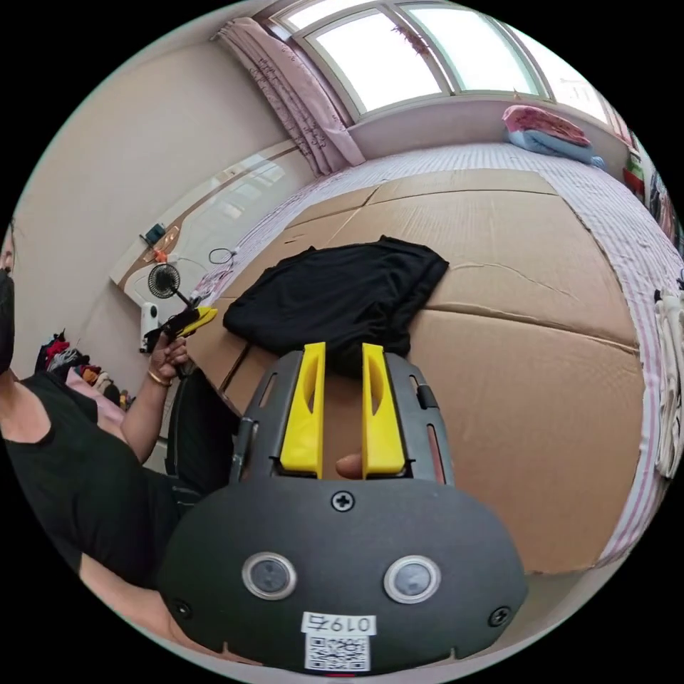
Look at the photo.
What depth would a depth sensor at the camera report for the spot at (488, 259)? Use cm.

Around 32.8cm.

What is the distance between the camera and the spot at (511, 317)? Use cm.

Around 25.0cm.

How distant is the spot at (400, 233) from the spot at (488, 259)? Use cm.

Around 28.1cm.

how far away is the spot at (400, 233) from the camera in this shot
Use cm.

Around 52.2cm.

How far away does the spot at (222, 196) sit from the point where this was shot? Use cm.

Around 142.3cm.

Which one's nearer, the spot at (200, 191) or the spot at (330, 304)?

The spot at (330, 304).

